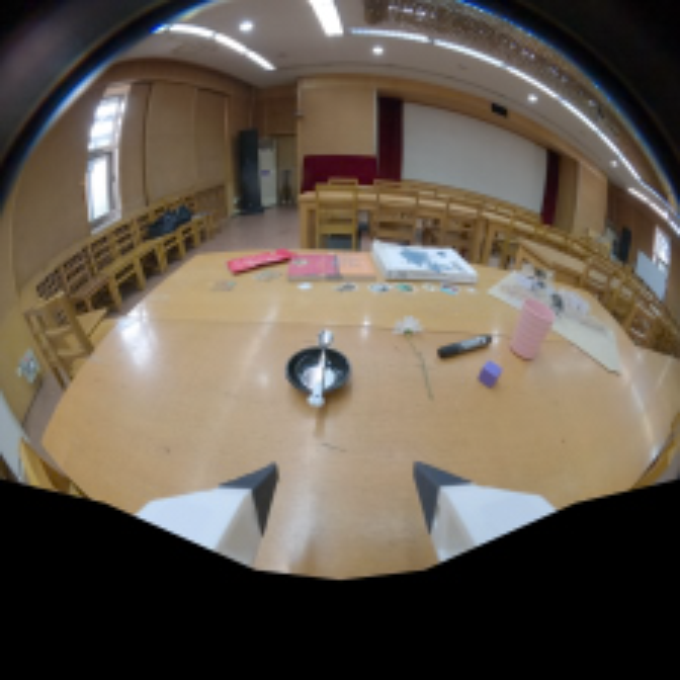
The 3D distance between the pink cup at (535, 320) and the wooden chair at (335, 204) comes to 211.2 centimetres.
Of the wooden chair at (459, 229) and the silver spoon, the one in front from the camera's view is the silver spoon.
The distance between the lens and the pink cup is 38.7 centimetres.
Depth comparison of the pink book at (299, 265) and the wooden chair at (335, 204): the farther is the wooden chair.
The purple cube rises 2.9 centimetres from the table.
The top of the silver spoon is 4.3 centimetres above the table.
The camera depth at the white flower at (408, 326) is 48.6 centimetres.
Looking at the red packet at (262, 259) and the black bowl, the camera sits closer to the black bowl.
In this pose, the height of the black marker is 1.9 centimetres.
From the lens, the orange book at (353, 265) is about 70.6 centimetres away.
